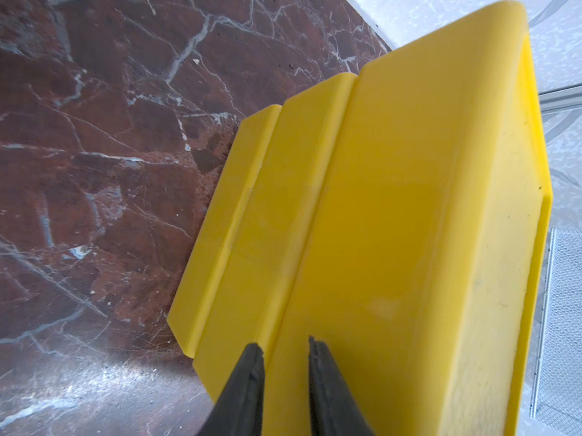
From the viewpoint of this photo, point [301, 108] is 16.4 cm away.
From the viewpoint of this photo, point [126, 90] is 20.1 cm away.
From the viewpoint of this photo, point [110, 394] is 20.9 cm away.
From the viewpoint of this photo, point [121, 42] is 19.6 cm away.
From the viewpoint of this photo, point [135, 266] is 21.5 cm away.
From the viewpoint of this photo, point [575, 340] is 51.1 cm away.
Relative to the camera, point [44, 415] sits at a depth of 18.4 cm.
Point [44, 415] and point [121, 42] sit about 28.1 cm from each other.
